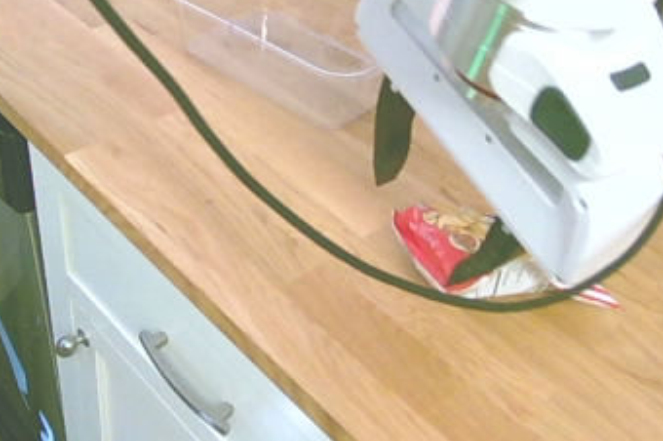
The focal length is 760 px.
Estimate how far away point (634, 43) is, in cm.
32.6
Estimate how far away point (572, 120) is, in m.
0.313
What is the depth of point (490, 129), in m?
0.383
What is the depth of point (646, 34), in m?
0.332
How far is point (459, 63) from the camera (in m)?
0.348
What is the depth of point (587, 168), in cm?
31.4
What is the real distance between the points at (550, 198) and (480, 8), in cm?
10.0
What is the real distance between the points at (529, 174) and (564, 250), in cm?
4.0
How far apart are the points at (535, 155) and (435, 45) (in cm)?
8.2
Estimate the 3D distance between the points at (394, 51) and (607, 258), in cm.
16.1
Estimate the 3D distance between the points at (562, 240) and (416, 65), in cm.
12.4
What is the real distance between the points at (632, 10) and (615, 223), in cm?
9.1
